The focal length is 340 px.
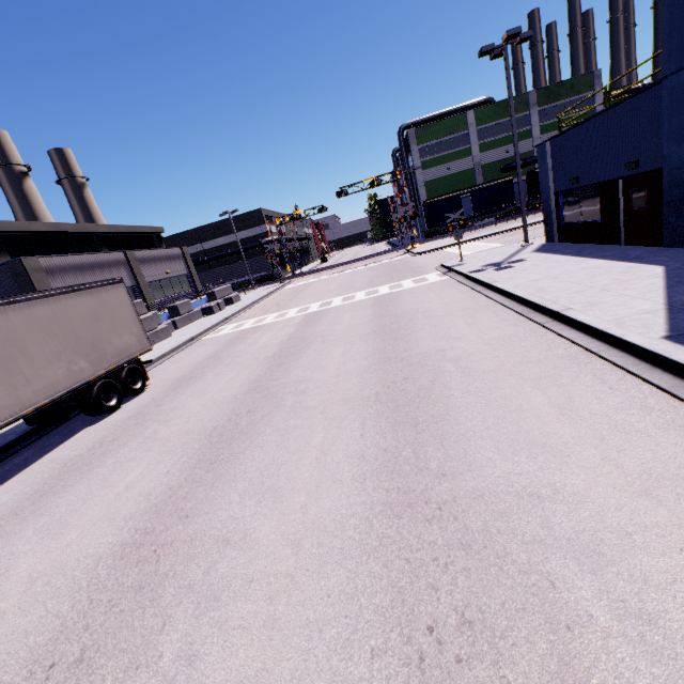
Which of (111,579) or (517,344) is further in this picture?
(517,344)

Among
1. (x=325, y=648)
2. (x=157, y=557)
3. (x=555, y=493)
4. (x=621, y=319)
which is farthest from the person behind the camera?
(x=621, y=319)

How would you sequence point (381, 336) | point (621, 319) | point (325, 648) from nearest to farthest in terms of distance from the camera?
point (325, 648) → point (621, 319) → point (381, 336)

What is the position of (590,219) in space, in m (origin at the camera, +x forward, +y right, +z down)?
(15.19, 11.03, -5.43)

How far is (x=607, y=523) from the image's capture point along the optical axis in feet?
10.8

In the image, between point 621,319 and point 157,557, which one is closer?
point 157,557

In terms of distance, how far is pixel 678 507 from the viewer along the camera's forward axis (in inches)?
128

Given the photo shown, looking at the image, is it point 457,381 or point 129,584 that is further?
point 457,381

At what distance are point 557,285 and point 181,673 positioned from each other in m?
11.7

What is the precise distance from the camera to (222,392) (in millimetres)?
9938

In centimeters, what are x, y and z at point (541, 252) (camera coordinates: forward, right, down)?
(1622, 945, -423)

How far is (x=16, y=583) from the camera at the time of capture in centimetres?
466

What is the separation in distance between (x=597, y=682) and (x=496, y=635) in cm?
64

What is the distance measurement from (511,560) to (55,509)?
7.52m

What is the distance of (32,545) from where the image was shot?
5367 mm

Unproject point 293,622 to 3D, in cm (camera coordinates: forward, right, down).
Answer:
(318, -45, 261)

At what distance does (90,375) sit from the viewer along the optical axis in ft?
33.8

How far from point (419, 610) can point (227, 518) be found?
2.89m

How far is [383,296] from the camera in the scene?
58.2 feet

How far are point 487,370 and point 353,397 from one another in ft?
9.25

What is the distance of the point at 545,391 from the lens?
223 inches

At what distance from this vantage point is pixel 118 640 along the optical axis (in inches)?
137

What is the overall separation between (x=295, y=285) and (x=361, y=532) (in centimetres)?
3537
